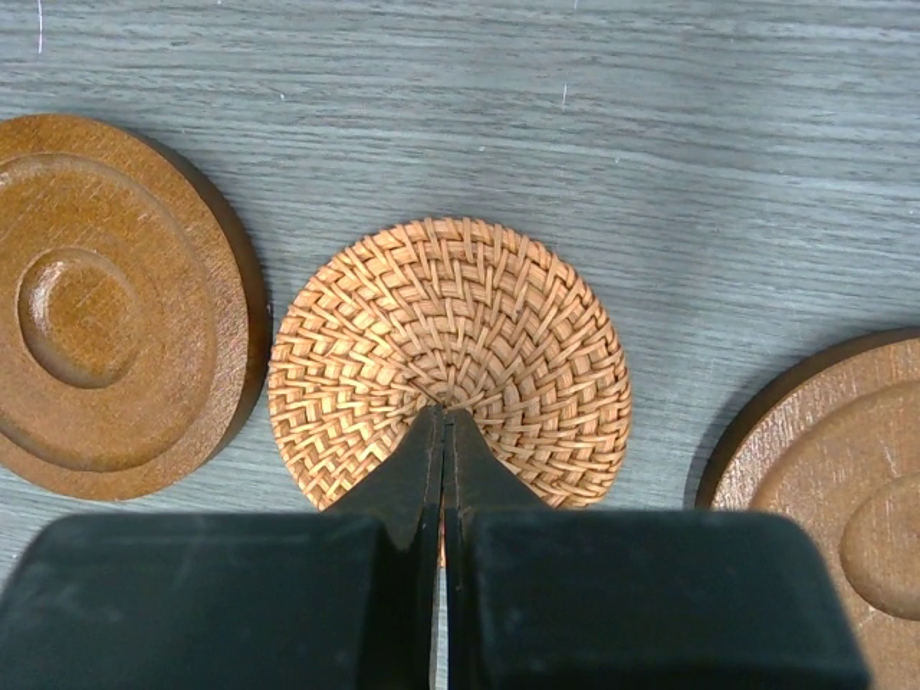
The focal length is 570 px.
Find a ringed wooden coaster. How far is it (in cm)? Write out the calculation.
Location: (135, 312)
Edges: (134, 137), (134, 495)
Size in pixels = 495 - 137 = 358 px
Real size ≈ 10.0 cm
Distance = focal length · real size / size in pixels = 570 · 10.0 / 358 = 15.9 cm
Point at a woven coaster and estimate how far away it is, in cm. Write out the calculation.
Location: (452, 312)
Edges: (270, 364), (624, 362)
Size in pixels = √((624 - 270)² + (364 - 362)²) = 354 px
Real size ≈ 9.4 cm
Distance = focal length · real size / size in pixels = 570 · 9.4 / 354 = 15.1 cm
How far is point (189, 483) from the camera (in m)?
0.17
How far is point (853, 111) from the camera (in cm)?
13.0
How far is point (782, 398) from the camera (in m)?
0.14
